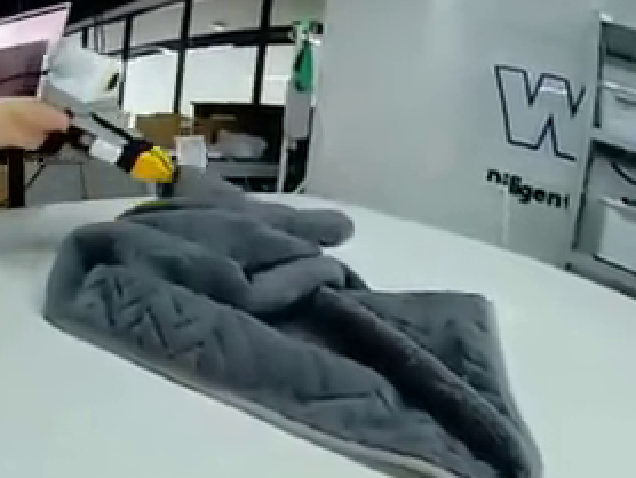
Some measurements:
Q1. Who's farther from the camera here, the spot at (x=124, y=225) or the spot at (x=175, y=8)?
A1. the spot at (x=175, y=8)

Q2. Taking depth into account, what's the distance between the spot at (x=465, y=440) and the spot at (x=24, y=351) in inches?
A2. 11.0 inches

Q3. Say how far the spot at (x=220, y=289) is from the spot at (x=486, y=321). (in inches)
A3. 7.6 inches

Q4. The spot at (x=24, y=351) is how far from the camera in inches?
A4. 10.5 inches

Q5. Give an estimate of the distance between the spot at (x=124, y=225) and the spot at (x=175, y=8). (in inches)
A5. 196.8 inches

